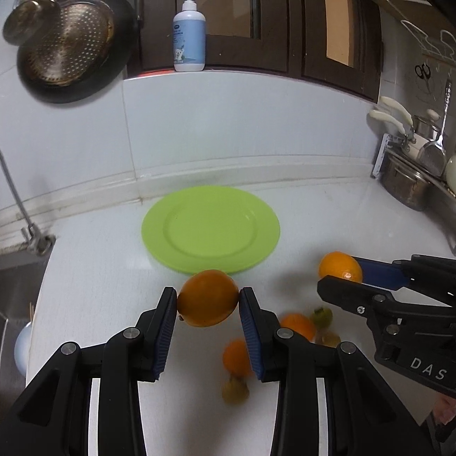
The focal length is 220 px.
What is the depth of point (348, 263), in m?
0.126
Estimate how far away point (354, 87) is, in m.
0.407
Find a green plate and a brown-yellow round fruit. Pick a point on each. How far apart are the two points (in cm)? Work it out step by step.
Green plate: pixel (195, 230), depth: about 34.4 cm
Brown-yellow round fruit: pixel (207, 300), depth: about 10.8 cm
Offset across the image: about 4.8 cm
Depth offset = 34.4 - 10.8 = 23.6 cm
Total distance = sqrt(offset across the image^2 + depth offset^2) = sqrt(4.8^2 + 23.6^2) = 24.1 cm
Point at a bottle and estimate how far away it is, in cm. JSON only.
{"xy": [183, 54], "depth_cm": 27.5}
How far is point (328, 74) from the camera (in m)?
0.378
